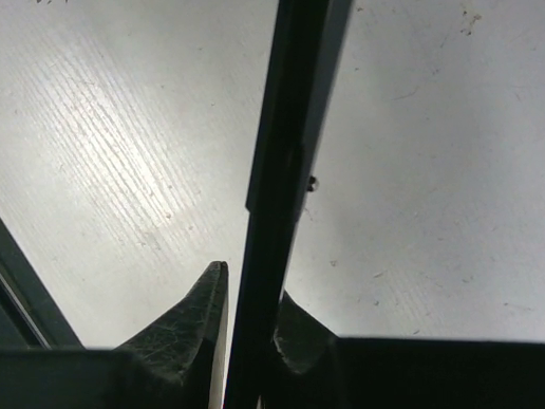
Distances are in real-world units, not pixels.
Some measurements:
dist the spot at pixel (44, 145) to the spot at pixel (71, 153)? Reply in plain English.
Roughly 0.8 inches in a straight line.
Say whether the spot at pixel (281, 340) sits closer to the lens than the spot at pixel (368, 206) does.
yes
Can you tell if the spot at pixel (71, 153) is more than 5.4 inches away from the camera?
yes
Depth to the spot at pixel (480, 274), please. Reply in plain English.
The camera is 13.3 inches from the spot at pixel (480, 274).
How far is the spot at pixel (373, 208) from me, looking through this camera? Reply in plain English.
It's roughly 12.9 inches from the lens.
